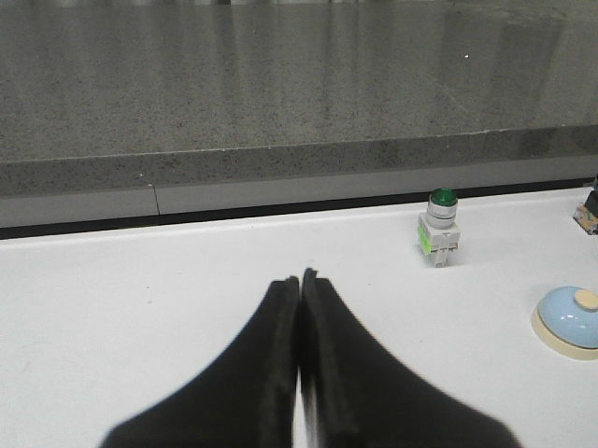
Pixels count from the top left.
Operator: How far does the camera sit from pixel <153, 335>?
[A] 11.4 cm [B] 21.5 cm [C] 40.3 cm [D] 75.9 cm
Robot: [C]
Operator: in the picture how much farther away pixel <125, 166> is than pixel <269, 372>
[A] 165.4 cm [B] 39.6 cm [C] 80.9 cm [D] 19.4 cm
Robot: [B]
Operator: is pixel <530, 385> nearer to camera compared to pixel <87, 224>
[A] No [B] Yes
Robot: [B]
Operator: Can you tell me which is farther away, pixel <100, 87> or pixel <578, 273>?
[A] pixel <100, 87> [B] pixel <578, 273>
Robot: [A]
